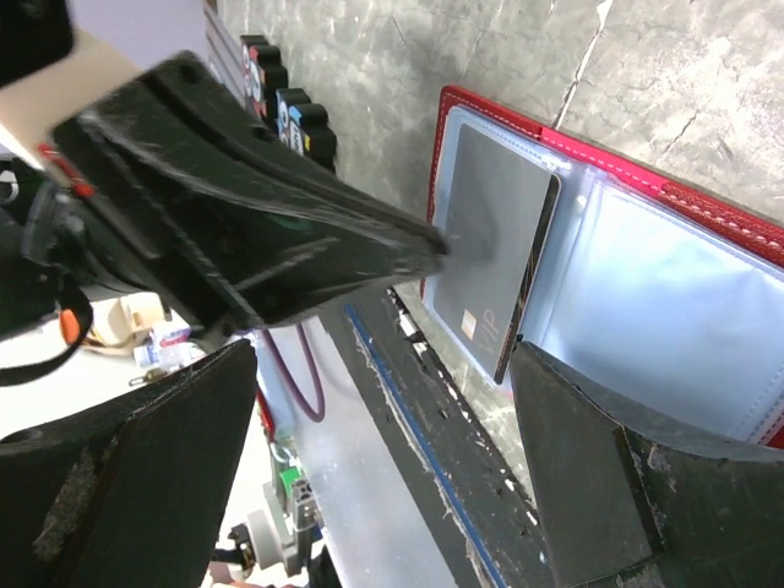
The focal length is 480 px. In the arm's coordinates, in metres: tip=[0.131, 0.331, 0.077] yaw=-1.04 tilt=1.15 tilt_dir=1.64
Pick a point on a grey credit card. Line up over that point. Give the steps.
Grey credit card: pixel (502, 201)
Where the gripper would land: (516, 315)
Gap right in the picture ~ -0.014 m
Gap up in the picture ~ 0.038 m
Picture right, in the arm's axes = (cos(yaw), sin(yaw)) = (cos(-1.04), sin(-1.04)) = (0.506, -0.862)
Picture up, in the arm's axes = (-sin(yaw), cos(yaw)) = (0.862, 0.506)
Move = gap right * picture right + gap up * picture up = -0.014 * (0.506, -0.862) + 0.038 * (0.862, 0.506) = (0.026, 0.031) m
Target = tip + move = (0.131, 0.331) + (0.026, 0.031) = (0.157, 0.362) m
Length of the move = sqrt(0.026**2 + 0.031**2) = 0.040 m
Already lined up (within 0.02 m)? 0.040 >= 0.02, so no
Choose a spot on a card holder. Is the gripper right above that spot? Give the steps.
Card holder: pixel (657, 293)
Where the gripper would land: (516, 315)
Gap right in the picture ~ 0.046 m
Gap up in the picture ~ 0.029 m
Picture right, in the arm's axes = (cos(yaw), sin(yaw)) = (cos(-1.04), sin(-1.04)) = (0.506, -0.862)
Picture up, in the arm's axes = (-sin(yaw), cos(yaw)) = (0.862, 0.506)
Move = gap right * picture right + gap up * picture up = 0.046 * (0.506, -0.862) + 0.029 * (0.862, 0.506) = (0.048, -0.025) m
Target = tip + move = (0.131, 0.331) + (0.048, -0.025) = (0.179, 0.306) m
Length of the move = sqrt(0.048**2 + (-0.025)**2) = 0.054 m
Lined up (within 0.02 m)? 0.054 >= 0.02, so no
